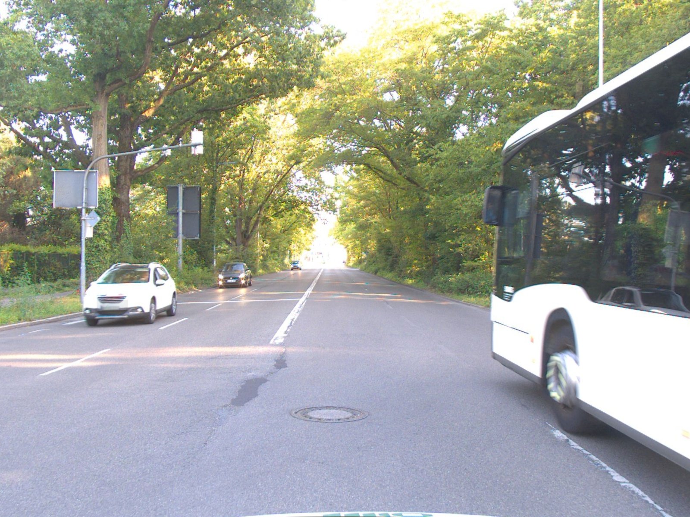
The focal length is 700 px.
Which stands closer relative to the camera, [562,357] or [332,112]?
[562,357]

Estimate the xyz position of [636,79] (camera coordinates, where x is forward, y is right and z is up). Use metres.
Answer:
(5.18, 2.16, 1.26)

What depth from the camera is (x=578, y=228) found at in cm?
617

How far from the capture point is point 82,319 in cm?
2040

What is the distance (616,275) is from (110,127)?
29.4 meters

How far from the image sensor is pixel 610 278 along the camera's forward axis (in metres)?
5.87

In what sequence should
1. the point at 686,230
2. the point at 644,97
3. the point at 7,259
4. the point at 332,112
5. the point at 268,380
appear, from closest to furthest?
1. the point at 644,97
2. the point at 686,230
3. the point at 268,380
4. the point at 7,259
5. the point at 332,112

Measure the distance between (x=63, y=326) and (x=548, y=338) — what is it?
14.7 m

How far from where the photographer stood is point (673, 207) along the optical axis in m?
5.70

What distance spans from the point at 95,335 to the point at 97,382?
6951 mm

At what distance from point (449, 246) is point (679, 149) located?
2928cm

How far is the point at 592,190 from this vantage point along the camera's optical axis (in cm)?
594

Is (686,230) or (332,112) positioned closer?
(686,230)

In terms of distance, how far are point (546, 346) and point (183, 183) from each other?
4292 centimetres

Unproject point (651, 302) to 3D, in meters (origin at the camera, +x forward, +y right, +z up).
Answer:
(4.74, 2.08, -0.29)

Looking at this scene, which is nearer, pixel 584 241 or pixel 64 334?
pixel 584 241

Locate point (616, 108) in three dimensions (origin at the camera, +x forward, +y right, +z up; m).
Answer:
(5.54, 2.16, 1.14)

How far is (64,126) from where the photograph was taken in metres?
29.6

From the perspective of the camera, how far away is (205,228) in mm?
47808

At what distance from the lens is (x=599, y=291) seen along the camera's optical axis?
5608mm

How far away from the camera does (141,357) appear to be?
11207 millimetres

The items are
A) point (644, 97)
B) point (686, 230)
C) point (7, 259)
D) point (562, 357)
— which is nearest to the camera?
point (644, 97)

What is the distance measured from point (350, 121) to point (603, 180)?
37.4 metres
